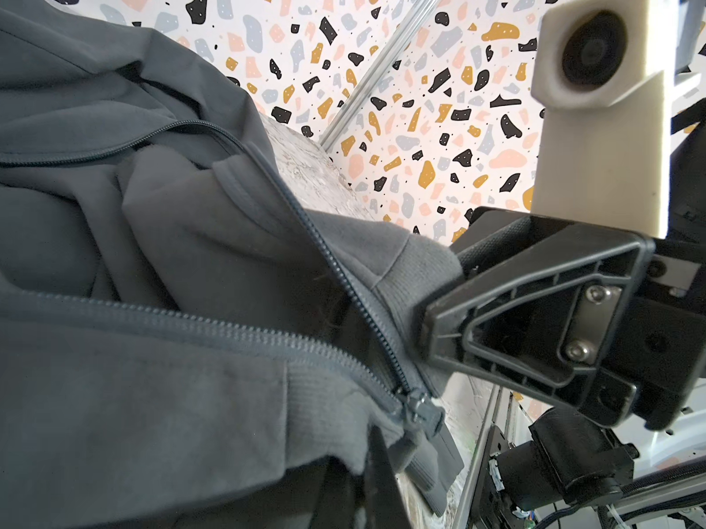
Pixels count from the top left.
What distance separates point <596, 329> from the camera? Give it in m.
0.105
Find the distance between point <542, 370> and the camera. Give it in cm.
10.8
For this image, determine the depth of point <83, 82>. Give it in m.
0.247
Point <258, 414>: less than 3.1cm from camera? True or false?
false
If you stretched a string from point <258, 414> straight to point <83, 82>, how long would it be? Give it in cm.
31.3
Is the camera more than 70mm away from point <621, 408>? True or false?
true
